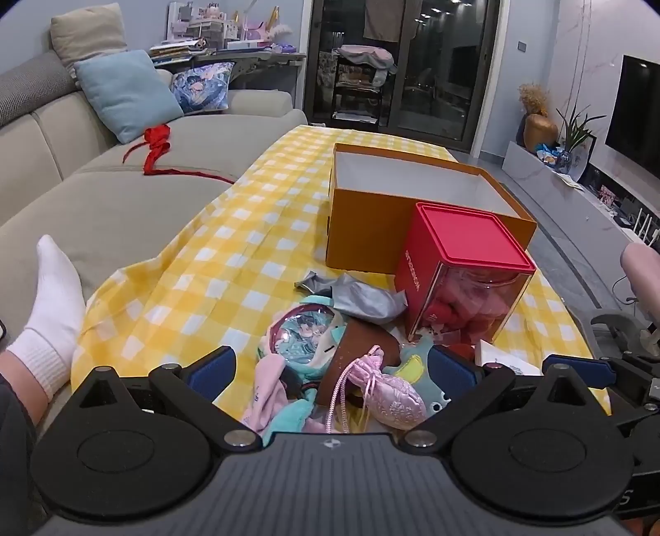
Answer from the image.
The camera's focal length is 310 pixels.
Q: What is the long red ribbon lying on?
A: The sofa
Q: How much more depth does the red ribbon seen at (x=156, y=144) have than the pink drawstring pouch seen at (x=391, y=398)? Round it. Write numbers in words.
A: fifty-two centimetres
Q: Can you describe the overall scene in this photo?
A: It shows a living room with a beige sofa on the left and a table covered in a yellow and white checked cloth in the middle. A pile of small pouches and soft items lies on the table near two boxes. A glass door, a wall-mounted TV and a low cabinet with plants are in the background.
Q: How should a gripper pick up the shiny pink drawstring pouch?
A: Grip its soft body gently and keep the loose cord from snagging on nearby items.
